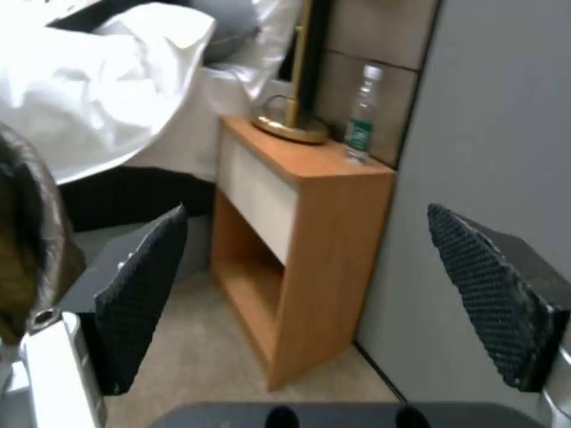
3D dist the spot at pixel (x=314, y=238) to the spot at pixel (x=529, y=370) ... 53 cm.
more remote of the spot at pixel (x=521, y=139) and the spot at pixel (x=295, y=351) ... The spot at pixel (x=295, y=351).
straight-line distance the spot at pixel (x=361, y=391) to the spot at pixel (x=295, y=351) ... 21 cm.
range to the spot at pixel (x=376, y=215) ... 72 cm.
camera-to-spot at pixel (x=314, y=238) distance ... 60 cm.
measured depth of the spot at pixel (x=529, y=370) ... 7 cm.
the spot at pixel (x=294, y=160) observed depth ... 62 cm.
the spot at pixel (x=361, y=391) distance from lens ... 76 cm.
